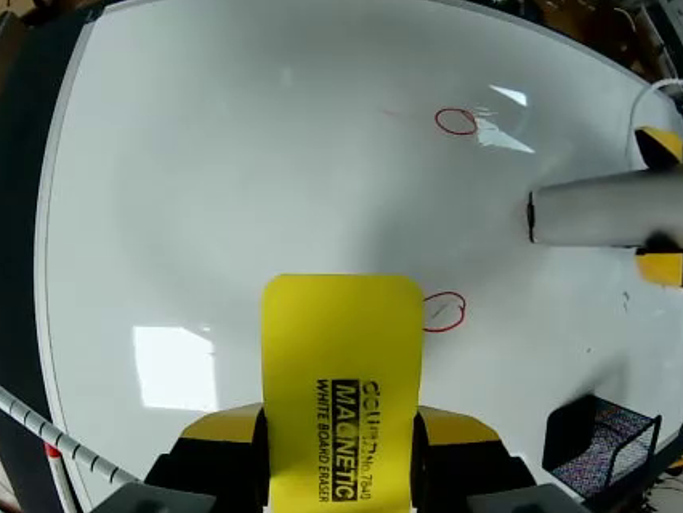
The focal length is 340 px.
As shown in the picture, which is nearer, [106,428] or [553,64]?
[106,428]

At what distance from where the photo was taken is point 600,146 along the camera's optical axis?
0.280 metres

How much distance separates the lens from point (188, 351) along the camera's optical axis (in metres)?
0.223

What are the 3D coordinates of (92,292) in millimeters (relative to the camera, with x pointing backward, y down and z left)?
(-215, 27, 198)

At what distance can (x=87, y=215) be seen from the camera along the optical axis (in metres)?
0.217

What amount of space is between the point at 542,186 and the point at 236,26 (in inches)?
12.21

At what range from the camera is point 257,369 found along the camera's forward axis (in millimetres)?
229

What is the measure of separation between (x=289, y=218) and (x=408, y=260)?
0.299ft

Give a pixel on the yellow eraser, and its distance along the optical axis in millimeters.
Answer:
(343, 409), 93 millimeters

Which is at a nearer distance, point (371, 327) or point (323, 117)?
point (371, 327)

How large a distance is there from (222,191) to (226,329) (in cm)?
9.9

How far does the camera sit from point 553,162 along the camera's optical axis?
26.9 cm

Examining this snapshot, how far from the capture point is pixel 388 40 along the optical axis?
0.835 ft

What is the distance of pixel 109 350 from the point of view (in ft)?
0.703

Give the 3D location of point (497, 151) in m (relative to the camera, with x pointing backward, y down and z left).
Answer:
(-0.261, -0.092, -0.135)

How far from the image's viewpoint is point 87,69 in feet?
0.719

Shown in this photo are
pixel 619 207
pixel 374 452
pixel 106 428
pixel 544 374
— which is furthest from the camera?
pixel 544 374
